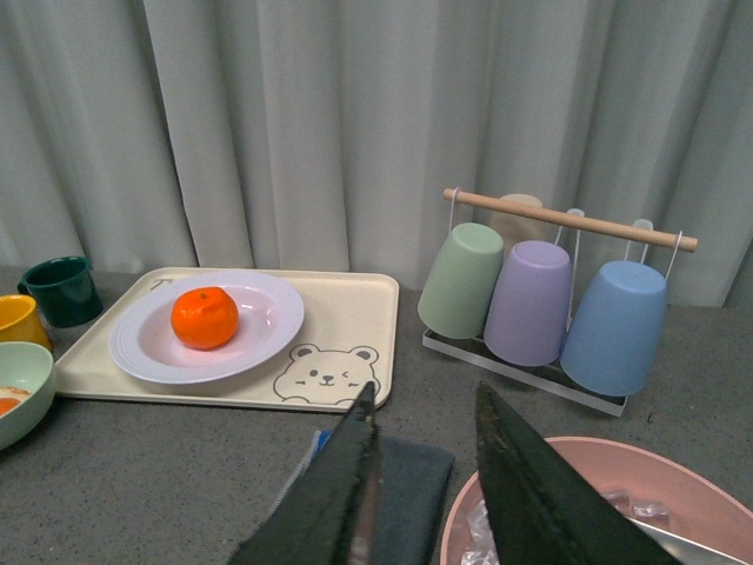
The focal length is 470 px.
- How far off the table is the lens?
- 13.9 inches
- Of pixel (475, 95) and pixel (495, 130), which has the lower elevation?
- pixel (495, 130)
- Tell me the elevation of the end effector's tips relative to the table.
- 11.2 inches
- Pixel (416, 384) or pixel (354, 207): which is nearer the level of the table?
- pixel (416, 384)
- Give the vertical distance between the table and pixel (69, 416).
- 0.0 inches
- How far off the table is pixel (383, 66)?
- 11.7 inches
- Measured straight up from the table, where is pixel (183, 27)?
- 13.4 inches
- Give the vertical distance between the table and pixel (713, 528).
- 3.1 inches
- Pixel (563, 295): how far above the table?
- 5.1 inches
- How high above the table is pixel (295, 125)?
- 9.2 inches
